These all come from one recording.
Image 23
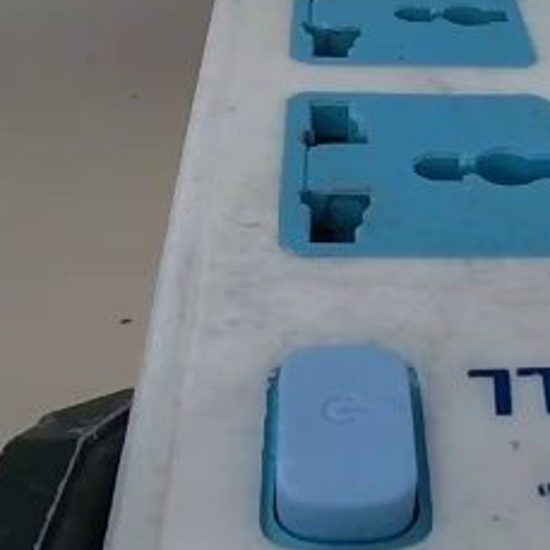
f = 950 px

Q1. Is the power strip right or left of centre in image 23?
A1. right

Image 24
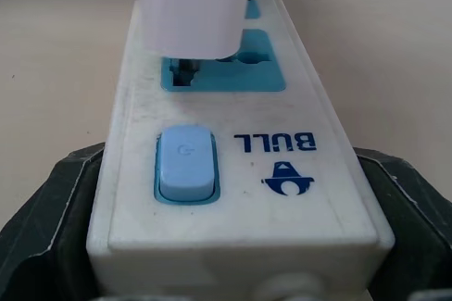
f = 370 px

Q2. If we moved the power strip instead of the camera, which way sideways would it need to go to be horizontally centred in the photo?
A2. left

